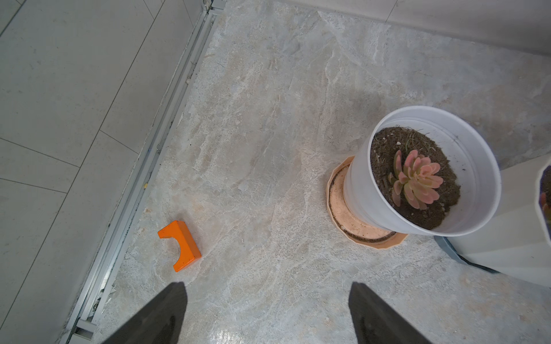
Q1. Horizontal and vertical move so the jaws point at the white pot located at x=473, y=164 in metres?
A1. 0.225 to the right, 0.009 up

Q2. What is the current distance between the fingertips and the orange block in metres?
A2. 0.212

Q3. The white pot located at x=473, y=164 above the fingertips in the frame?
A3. yes

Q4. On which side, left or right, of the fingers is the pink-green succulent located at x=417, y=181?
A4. right

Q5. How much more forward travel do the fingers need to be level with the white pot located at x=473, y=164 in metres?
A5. 0.132

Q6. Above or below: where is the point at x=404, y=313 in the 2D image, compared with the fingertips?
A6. below

